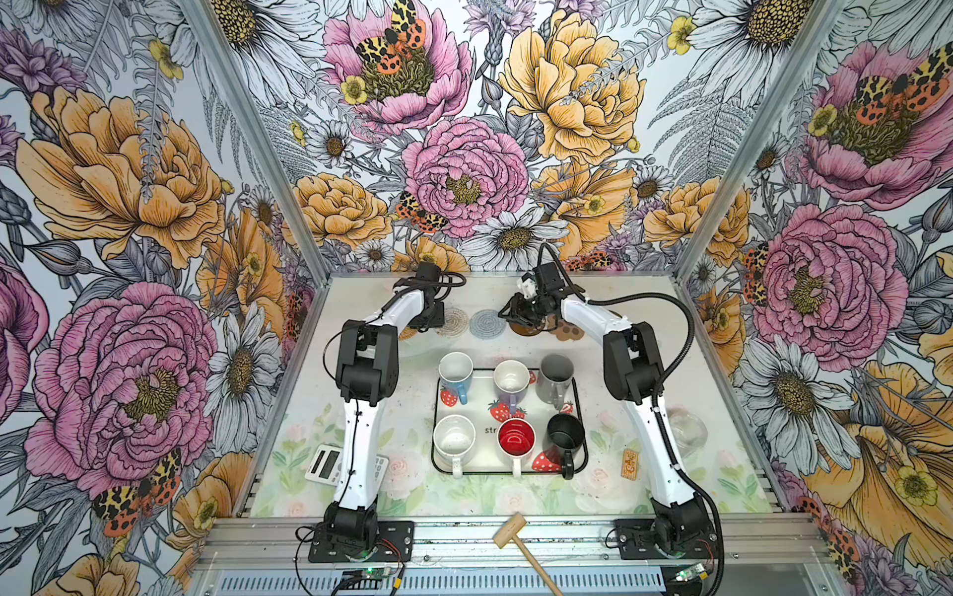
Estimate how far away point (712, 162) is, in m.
0.999
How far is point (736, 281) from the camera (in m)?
1.020
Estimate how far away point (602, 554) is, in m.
0.741
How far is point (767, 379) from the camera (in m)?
0.912
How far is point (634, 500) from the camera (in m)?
0.805
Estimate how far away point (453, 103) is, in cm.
89.0
